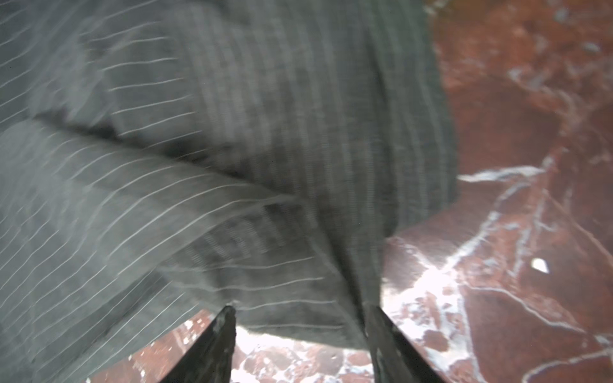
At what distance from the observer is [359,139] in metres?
0.121

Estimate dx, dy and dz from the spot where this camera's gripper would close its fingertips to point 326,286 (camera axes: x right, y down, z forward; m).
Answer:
(0.016, -0.002, 0.024)

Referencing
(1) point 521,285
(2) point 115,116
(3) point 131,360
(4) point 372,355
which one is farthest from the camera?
(3) point 131,360

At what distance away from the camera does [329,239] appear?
12.2 cm

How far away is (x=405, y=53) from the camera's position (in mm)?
103

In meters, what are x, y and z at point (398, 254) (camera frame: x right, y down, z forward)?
(0.060, 0.035, 0.129)

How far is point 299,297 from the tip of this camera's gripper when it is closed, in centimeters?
3.0

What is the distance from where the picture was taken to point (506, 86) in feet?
0.356

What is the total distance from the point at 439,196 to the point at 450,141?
0.025 metres

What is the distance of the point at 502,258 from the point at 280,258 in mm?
121

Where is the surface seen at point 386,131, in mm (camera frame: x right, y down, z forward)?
(47, -31, 115)

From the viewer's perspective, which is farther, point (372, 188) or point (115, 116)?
point (115, 116)

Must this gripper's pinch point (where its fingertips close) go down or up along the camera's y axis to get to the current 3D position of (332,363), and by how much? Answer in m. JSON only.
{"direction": "down", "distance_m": 0.057}

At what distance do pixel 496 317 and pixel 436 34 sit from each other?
0.147 m

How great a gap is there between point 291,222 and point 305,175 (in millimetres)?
29

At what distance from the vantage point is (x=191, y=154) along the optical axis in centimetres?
14.5

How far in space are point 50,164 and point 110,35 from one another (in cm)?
9.2

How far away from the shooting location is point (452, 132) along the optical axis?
0.103m

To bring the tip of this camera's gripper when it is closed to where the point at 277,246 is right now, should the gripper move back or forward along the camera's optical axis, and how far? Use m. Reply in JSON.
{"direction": "forward", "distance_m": 0.030}

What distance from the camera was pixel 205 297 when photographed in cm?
13.1

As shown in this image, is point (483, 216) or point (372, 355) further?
point (483, 216)

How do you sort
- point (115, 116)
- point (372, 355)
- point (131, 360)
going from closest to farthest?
point (372, 355) → point (115, 116) → point (131, 360)

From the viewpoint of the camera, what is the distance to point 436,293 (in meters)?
0.125

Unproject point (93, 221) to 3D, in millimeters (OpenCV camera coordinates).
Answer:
(-124, 16, 130)

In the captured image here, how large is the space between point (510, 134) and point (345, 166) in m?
0.084

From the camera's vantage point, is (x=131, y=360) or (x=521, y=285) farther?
(x=131, y=360)

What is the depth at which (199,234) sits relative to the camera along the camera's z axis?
0.108 m
